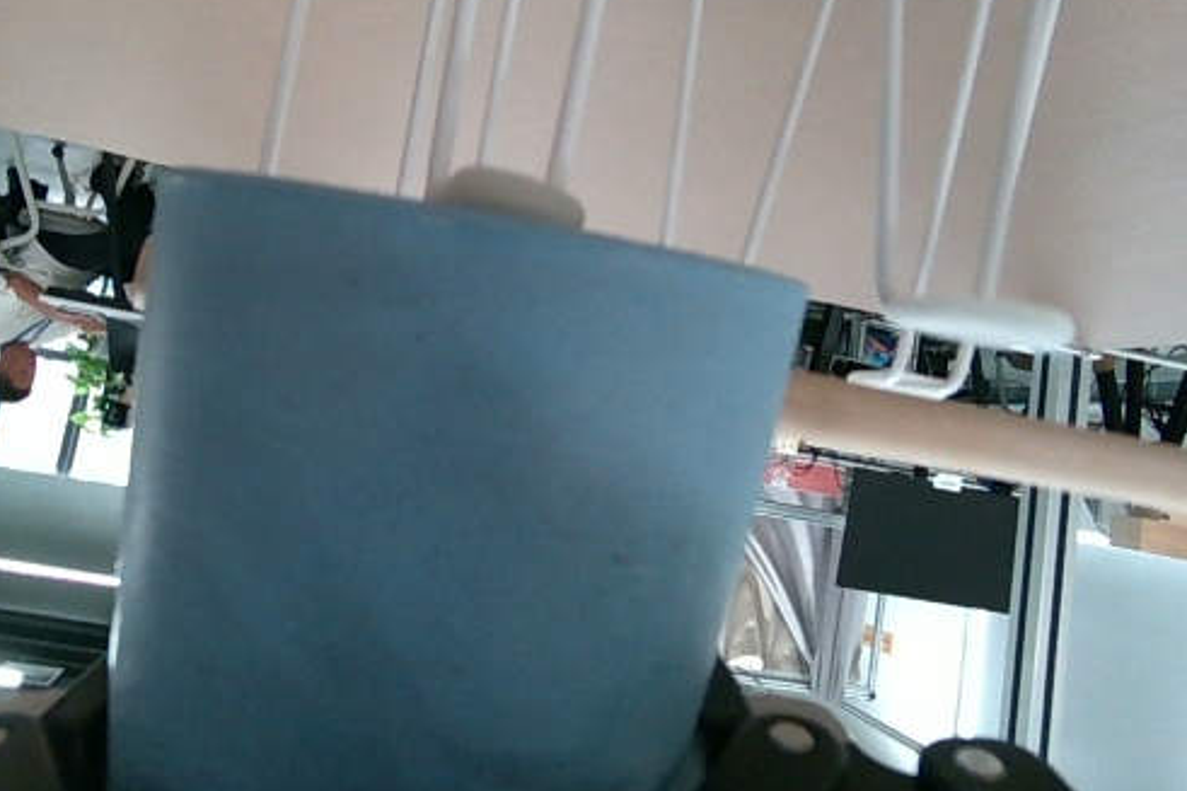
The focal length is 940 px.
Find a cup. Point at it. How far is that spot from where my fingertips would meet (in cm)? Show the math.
Where the fingertips would meet: at (422, 657), depth: about 16.4 cm
Cup: at (429, 535), depth: about 8.8 cm
Ahead = object depth - fingertip depth = 8.8 - 16.4 = -7.6 cm
Right of the fingertips: about 0.5 cm
Down from the fingertips: about -4.0 cm
Distance = sqrt(ahead^2 + right^2 + down^2) = sqrt((-7.6)^2 + 0.5^2 + (-4.0)^2) = 8.6 cm
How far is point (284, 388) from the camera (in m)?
0.09
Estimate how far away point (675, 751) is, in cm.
10.6
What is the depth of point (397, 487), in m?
0.09
